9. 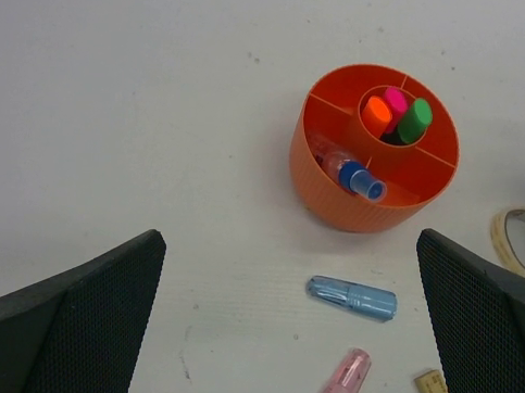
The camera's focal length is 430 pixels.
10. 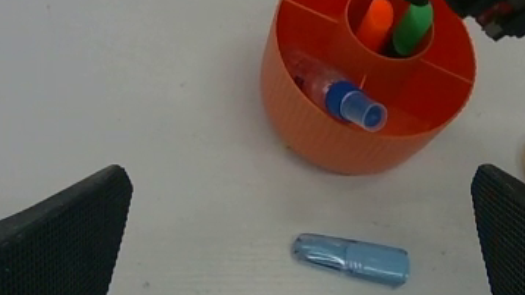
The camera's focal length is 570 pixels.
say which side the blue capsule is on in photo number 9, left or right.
right
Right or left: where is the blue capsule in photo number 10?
right
